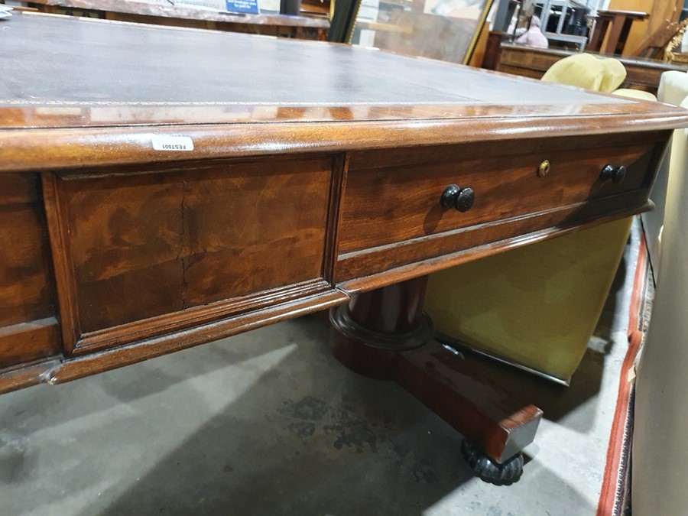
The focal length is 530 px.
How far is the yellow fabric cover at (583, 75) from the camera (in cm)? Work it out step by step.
Endpoints: (551, 65), (625, 78)
Physical span ≈ 17.4 cm
Span in pixels = sqrt((625 - 551)^2 + (78 - 65)^2) = 75 px
Depth = focal length * physical span / span in pixels = 530 * 17.4 / 75 = 123.0 cm
